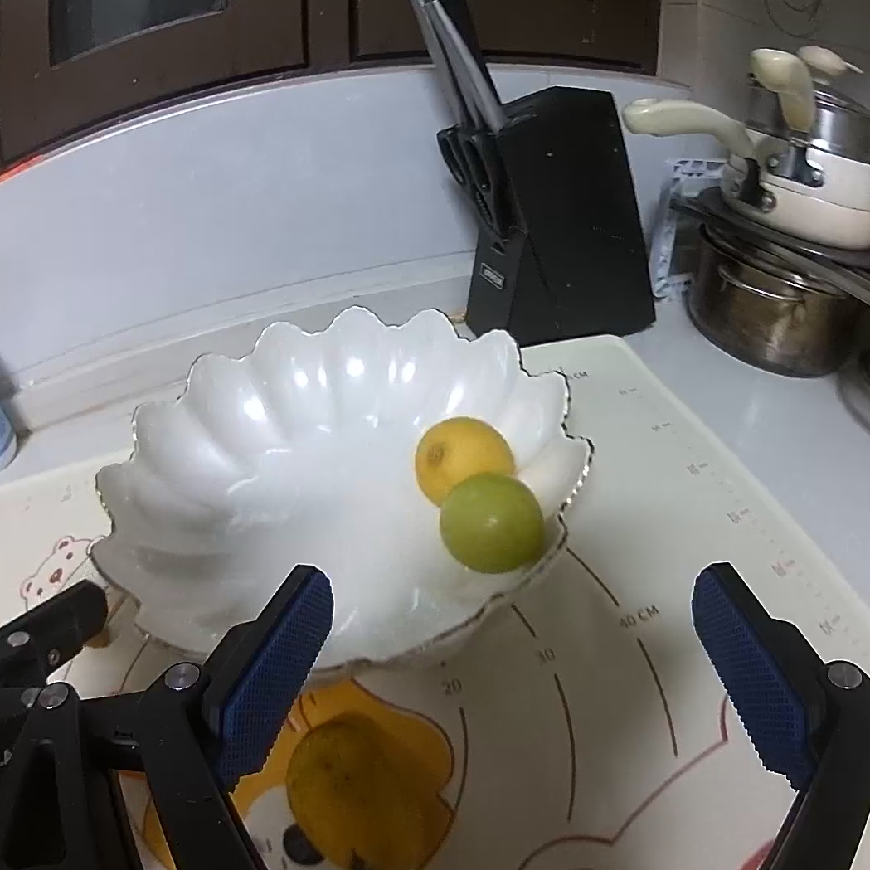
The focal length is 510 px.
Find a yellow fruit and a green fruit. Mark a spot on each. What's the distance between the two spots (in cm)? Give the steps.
Yellow fruit: at (455, 449), depth ≈ 27.5 cm
Green fruit: at (493, 528), depth ≈ 22.3 cm
Offset in the image plane ≈ 3.9 cm
Depth offset = 27.5 − 22.3 = 5.2 cm
Straight-line distance = √(offset in the image plane² + depth offset²) = √(3.9² + 5.2²) = 6.5 cm
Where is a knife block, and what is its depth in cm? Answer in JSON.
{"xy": [566, 274], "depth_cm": 41.6}
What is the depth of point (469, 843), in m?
0.166
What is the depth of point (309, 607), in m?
0.096
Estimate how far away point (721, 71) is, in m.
0.454
